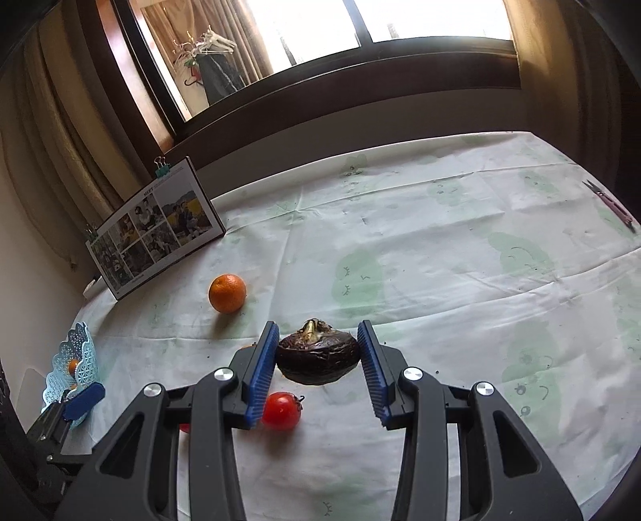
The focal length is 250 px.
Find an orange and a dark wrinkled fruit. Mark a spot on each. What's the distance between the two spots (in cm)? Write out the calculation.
Orange: pixel (228, 290), depth ≈ 22.5 cm
Dark wrinkled fruit: pixel (315, 355), depth ≈ 10.1 cm
Gap across the image ≈ 8.6 cm
Depth gap = 22.5 - 10.1 = 12.4 cm
Total distance = √(gap across the image² + depth gap²) = √(8.6² + 12.4²) = 15.1 cm
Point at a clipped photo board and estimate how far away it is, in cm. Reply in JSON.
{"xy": [170, 217], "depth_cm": 34.9}
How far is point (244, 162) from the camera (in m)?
0.67
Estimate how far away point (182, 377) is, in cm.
19.7
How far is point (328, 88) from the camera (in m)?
0.52
